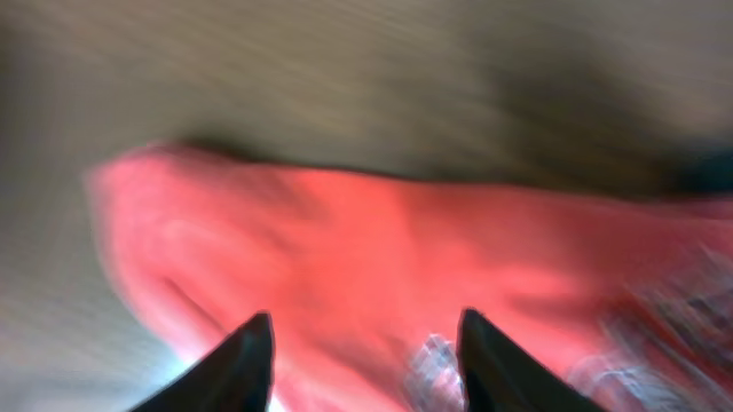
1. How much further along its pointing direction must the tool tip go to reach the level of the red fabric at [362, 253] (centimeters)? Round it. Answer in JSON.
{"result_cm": 12}
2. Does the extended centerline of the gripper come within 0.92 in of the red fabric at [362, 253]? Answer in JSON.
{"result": false}
